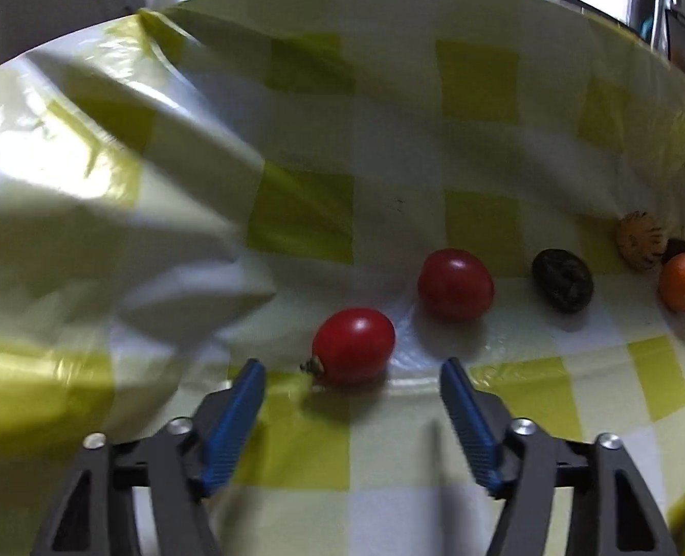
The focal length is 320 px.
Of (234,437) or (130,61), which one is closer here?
(234,437)

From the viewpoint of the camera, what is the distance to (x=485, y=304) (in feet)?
0.468

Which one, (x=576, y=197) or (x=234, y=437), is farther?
(x=576, y=197)

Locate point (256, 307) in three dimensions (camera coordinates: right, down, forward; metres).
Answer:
(-0.040, 0.014, 0.143)

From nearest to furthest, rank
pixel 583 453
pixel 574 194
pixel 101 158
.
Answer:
pixel 583 453 → pixel 101 158 → pixel 574 194

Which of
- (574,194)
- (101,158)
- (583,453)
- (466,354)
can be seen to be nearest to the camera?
(583,453)

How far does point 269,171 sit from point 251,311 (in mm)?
68

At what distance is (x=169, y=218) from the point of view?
112mm

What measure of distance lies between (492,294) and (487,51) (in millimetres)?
146

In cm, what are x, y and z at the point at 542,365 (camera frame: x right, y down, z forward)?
(10.1, 4.4, 13.2)

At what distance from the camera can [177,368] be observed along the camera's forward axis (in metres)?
0.116

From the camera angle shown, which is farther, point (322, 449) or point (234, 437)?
point (322, 449)

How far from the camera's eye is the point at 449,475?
10.4 cm

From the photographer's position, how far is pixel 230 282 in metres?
0.135

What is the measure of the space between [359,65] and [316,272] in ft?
0.404

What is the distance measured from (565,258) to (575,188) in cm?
7.1

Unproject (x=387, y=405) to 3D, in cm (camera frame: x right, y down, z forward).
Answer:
(1.9, 5.6, 12.8)

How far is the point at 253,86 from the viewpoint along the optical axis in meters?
0.153

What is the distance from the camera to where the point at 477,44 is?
0.448 ft

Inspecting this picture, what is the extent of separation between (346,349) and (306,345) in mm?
30

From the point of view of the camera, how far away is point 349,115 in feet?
0.546

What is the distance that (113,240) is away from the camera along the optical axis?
92mm

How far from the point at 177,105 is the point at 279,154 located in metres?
0.061
